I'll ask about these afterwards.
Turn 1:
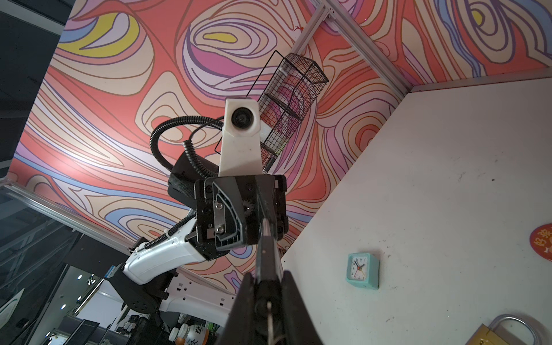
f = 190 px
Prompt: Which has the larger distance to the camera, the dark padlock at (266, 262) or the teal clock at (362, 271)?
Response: teal clock

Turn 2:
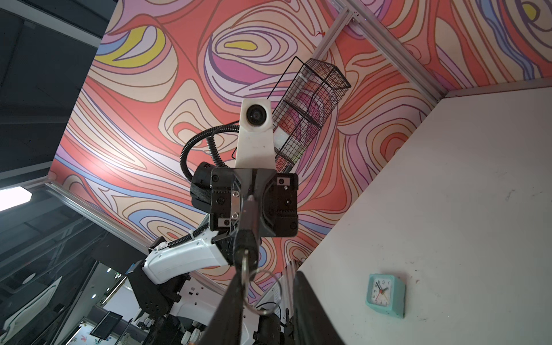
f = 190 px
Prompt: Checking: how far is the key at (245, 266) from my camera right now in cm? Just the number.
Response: 9.6

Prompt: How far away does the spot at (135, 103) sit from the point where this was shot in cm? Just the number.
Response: 64.6

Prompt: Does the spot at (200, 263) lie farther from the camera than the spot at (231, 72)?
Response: no

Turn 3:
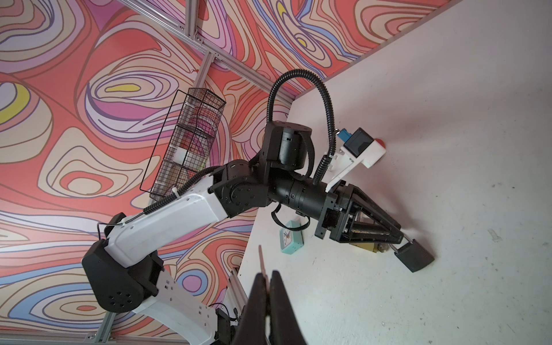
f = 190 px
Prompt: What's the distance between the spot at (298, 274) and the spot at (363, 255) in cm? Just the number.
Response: 18.0

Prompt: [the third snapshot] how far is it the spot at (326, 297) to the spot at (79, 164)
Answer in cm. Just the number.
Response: 79.4

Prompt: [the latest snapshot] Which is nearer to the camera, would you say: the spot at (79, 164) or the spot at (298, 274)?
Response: spot at (298, 274)

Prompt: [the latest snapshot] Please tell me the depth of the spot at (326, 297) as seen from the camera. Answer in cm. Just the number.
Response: 36.5

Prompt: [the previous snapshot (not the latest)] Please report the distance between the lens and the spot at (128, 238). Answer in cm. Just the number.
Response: 73.8

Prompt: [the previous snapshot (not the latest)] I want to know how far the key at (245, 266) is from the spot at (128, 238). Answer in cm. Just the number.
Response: 84.4

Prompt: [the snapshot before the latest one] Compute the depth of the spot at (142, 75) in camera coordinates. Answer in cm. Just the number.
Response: 62.5

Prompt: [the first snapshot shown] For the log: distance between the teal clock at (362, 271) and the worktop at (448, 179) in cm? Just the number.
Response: 24.9

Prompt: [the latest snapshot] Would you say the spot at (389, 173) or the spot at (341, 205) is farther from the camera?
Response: spot at (389, 173)

